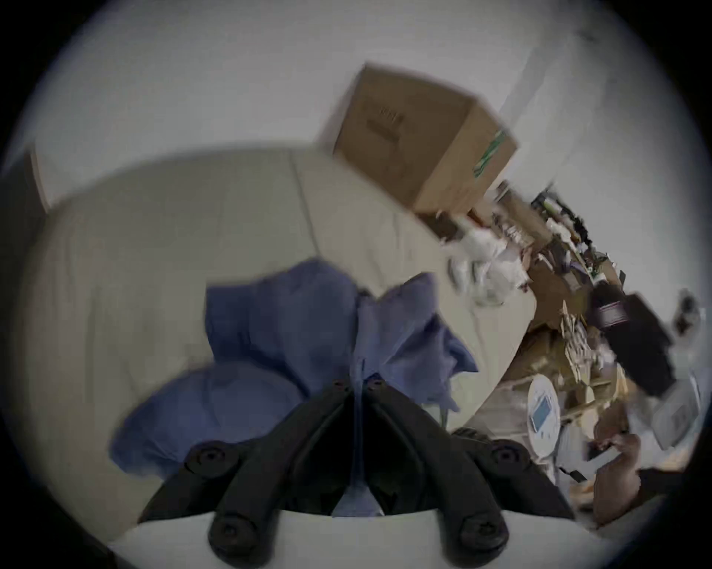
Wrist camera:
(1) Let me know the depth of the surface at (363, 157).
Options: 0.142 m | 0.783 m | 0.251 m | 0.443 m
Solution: 0.783 m
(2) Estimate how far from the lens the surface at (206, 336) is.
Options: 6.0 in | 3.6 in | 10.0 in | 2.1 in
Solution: 10.0 in
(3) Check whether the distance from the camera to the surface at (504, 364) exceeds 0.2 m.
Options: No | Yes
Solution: Yes
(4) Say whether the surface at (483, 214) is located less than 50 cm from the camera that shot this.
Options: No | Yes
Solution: No
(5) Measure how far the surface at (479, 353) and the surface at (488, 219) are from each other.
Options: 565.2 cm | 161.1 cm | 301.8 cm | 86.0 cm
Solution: 86.0 cm
